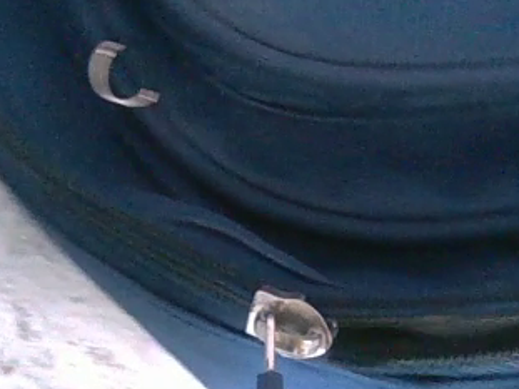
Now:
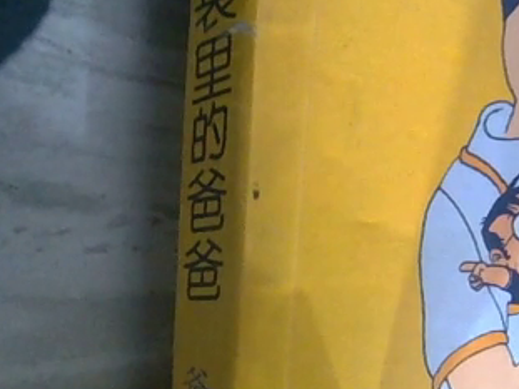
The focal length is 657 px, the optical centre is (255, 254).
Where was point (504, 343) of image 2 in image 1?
out of view
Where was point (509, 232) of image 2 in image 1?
out of view
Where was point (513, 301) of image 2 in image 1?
out of view
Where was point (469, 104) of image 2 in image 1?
out of view
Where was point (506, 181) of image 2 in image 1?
out of view
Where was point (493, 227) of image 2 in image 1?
out of view
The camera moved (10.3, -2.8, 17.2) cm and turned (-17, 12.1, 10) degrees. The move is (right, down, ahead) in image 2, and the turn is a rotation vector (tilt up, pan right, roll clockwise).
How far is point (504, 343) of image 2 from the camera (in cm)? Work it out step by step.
Same point in image 1: out of view, so can't triangulate
Estimated depth ~ 9.9 cm
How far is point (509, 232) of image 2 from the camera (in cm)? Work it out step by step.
Same point in image 1: out of view, so can't triangulate
Estimated depth ~ 9.5 cm
